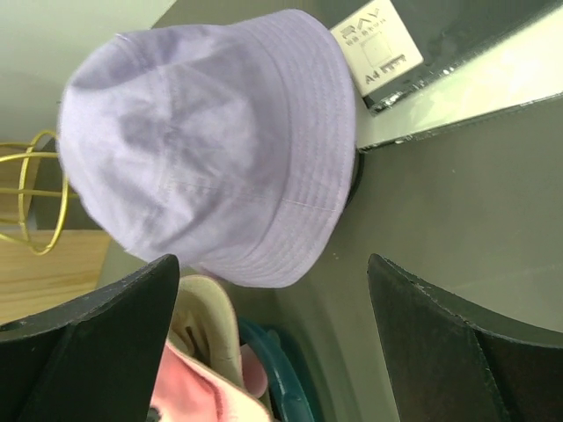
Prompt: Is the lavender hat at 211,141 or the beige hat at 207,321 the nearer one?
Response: The lavender hat

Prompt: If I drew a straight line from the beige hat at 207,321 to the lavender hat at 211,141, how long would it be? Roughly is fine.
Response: 19 cm

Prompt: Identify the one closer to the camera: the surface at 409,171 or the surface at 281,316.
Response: The surface at 409,171

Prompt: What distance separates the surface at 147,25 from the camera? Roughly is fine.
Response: 58 cm

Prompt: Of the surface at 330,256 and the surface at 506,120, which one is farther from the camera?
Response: The surface at 330,256

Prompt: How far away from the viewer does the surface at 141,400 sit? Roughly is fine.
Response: 11 cm

